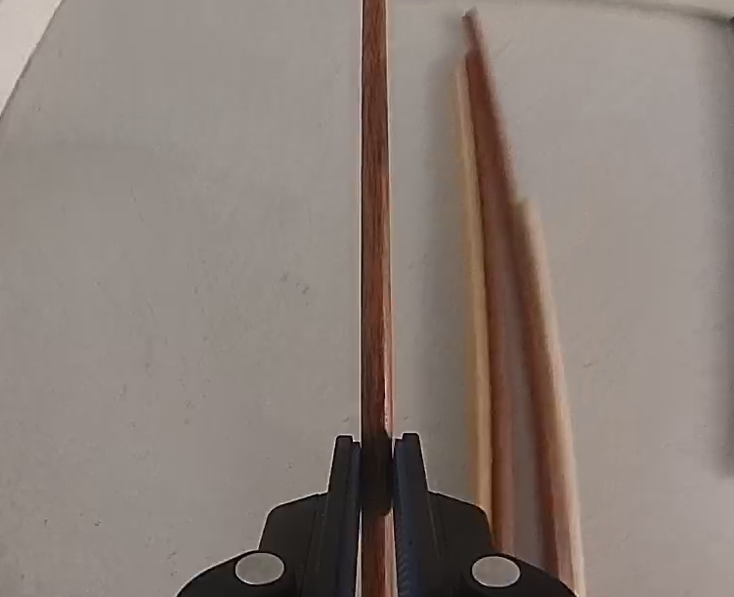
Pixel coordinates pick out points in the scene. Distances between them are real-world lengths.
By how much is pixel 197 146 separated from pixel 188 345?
87 mm

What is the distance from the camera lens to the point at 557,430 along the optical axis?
0.22 m

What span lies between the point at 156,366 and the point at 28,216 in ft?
0.30

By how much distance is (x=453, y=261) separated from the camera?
24.2 centimetres

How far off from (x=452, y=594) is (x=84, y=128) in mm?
251

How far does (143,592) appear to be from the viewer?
0.638 feet

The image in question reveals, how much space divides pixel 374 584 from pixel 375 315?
0.06 metres

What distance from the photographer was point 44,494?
0.20m

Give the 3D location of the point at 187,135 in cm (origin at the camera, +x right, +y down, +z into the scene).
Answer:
(-7.9, -7.2, 24.8)

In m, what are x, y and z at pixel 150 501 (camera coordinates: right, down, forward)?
(-0.082, 0.076, 0.205)

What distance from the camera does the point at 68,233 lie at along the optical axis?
23.1 cm

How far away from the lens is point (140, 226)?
235 millimetres

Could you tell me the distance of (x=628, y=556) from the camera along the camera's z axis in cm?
21.2

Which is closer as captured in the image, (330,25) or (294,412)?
(294,412)

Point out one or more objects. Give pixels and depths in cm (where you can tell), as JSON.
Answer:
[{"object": "dark chopstick", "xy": [375, 175]}, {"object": "counter", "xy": [190, 214], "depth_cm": 23.8}, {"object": "white speckled countertop", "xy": [170, 273], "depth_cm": 23.1}]

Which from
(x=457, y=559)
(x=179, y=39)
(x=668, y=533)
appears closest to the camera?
(x=457, y=559)

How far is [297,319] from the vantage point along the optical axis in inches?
9.06

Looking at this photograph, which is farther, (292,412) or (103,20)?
(103,20)
